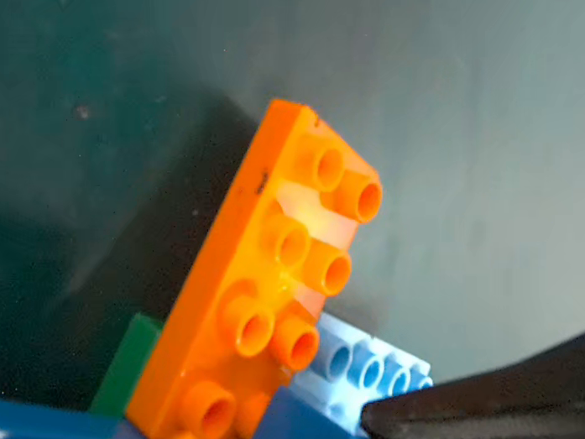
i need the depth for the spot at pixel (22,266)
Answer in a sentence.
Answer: The range from the camera to the spot at pixel (22,266) is 9.4 centimeters.
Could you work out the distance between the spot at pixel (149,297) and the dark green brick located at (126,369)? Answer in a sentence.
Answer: The spot at pixel (149,297) and the dark green brick located at (126,369) are 1.3 centimeters apart.
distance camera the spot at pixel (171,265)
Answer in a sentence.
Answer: Seen from the camera, the spot at pixel (171,265) lies at a depth of 11.6 centimeters.
